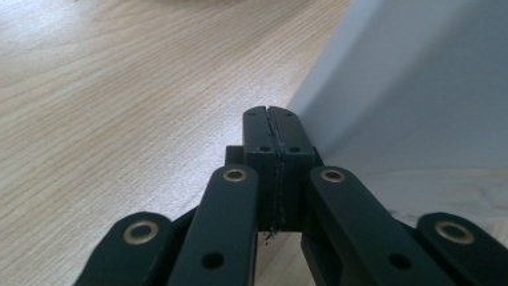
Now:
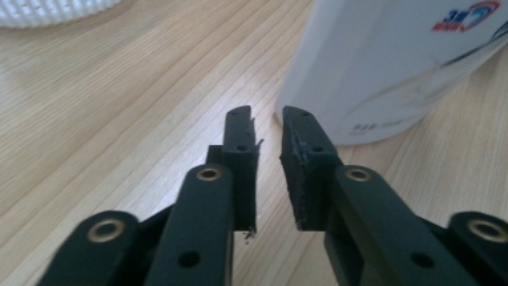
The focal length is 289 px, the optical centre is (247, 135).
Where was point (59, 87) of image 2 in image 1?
[219, 64]
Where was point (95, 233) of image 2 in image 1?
on the gripper
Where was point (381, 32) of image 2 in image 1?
moved
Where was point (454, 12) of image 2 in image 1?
moved
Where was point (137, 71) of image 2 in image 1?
[299, 55]
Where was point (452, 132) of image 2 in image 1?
out of view
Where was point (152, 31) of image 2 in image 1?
[306, 11]
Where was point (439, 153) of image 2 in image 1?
out of view
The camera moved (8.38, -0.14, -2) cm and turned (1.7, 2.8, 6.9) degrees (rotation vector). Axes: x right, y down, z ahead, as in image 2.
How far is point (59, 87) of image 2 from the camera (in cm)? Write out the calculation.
In image 1: (219, 64)
Lens distortion: small
With the camera's turn undone = (219, 64) rotated by (-1.7, -2.8, -6.9) degrees = (197, 77)
Parallax in x = 197 − 59 = 138 px
Pixels from centre = 197 − 247 = -50 px
Depth = (focal length × move right − pixels from centre × move ahead) / parallax = (289 × 8.38 − (-50) × (-2)) / 138 = (2421.82 − 100) / 138 = 2321.82 / 138 = 16.8 cm
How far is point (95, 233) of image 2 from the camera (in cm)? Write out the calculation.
In image 1: it moves with the camera, so can't triangulate
Depth by eye ≈ 5.9 cm
